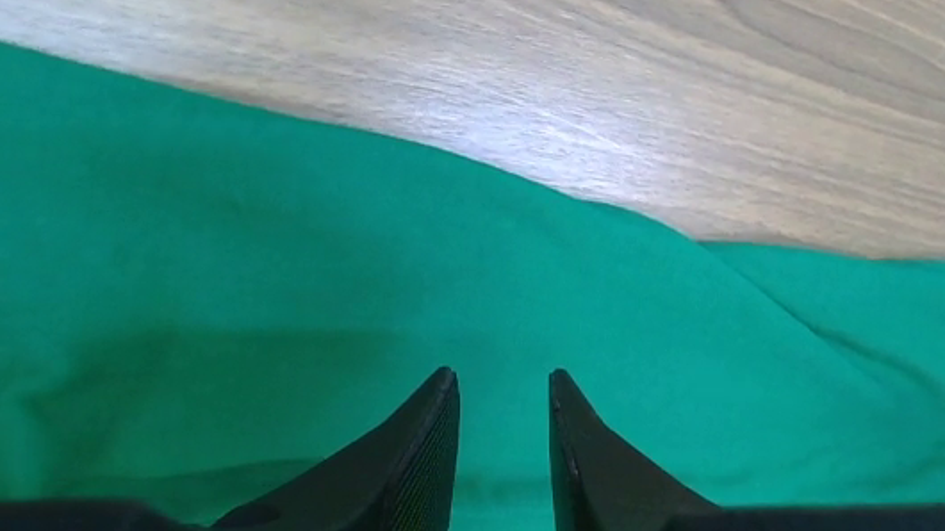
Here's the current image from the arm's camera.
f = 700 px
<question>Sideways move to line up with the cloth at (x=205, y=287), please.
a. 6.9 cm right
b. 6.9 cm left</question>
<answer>b.</answer>
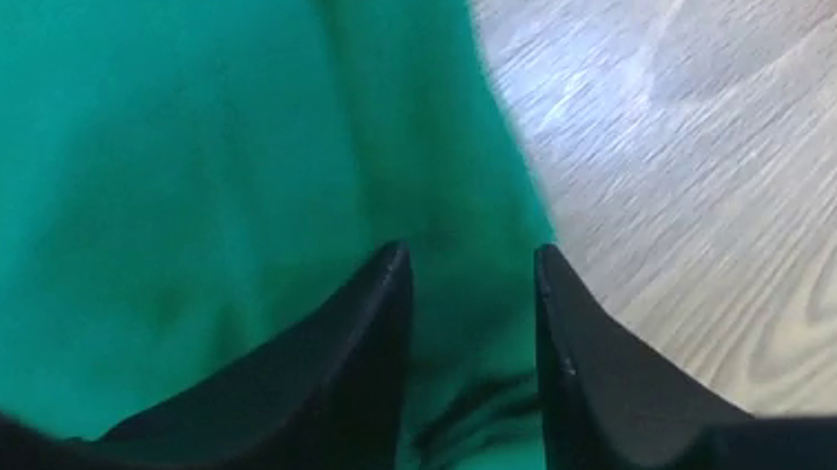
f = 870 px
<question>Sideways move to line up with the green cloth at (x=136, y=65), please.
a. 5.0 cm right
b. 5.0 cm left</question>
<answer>b.</answer>
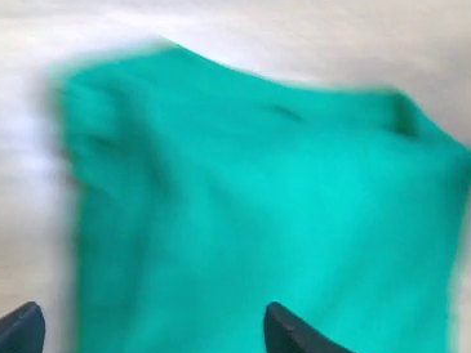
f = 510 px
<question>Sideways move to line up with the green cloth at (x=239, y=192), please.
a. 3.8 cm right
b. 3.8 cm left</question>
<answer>a.</answer>
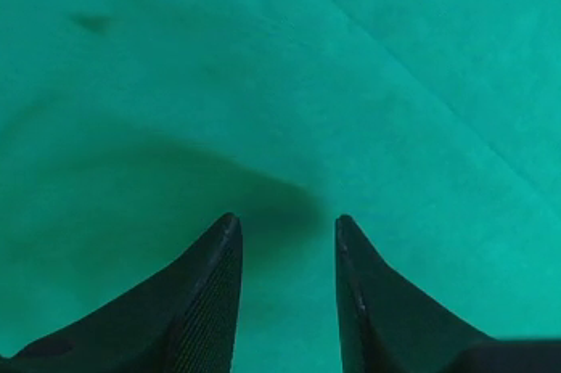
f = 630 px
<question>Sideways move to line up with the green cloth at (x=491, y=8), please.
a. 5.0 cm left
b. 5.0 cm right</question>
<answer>b.</answer>
